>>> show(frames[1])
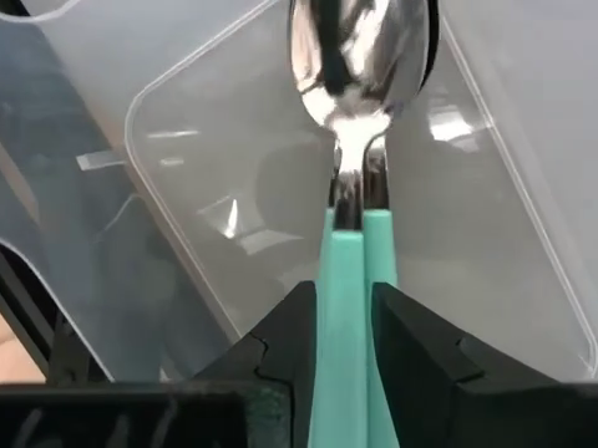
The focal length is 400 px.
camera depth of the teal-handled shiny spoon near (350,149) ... 4 inches.
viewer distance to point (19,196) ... 5 inches.
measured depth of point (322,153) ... 6 inches.
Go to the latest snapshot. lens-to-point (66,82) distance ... 6 inches.
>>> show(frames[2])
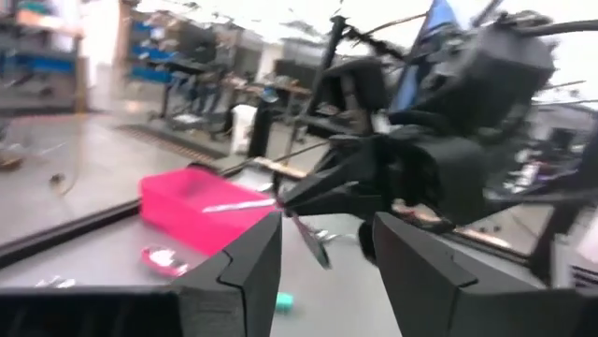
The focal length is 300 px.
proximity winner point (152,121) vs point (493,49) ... Point (493,49).
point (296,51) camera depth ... 191 inches.
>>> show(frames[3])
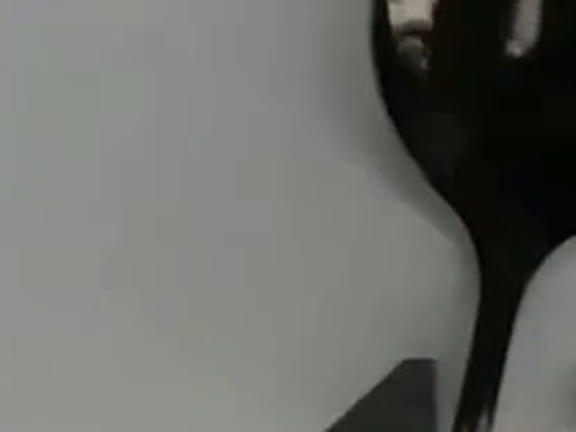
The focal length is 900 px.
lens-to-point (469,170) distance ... 4 inches.
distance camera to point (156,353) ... 4 inches.
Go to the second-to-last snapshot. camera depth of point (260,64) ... 192 inches.
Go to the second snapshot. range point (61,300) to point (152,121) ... 204 inches.
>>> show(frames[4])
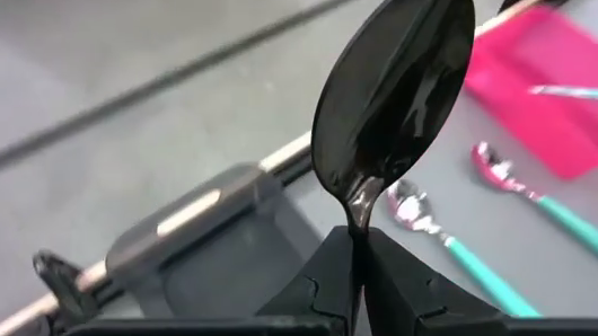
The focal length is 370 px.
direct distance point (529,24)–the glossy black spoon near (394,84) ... 18 inches.
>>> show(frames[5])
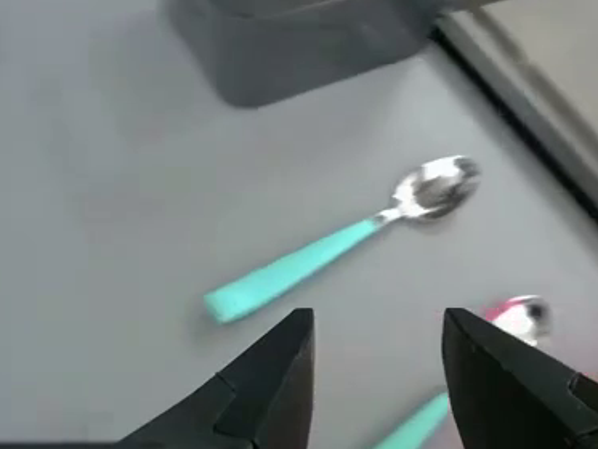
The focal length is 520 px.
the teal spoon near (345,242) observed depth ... 12 inches.
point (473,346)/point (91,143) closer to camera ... Point (473,346).
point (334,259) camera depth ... 12 inches.
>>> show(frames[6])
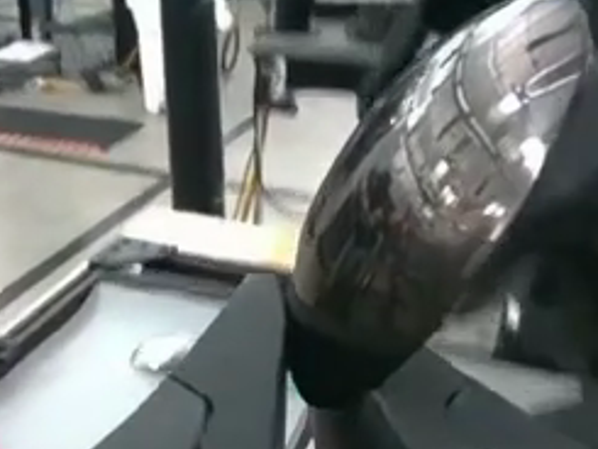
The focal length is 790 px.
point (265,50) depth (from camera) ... 39 inches.
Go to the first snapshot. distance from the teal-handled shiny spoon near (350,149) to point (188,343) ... 4 inches.
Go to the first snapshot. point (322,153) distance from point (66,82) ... 4 inches.
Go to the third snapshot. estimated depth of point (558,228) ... 4 inches.
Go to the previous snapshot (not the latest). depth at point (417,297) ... 12 inches.
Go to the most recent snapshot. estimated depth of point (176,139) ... 79 inches.
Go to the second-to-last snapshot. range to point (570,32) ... 71 inches.
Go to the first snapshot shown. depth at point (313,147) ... 6 inches.
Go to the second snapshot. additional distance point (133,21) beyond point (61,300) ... 186 inches.
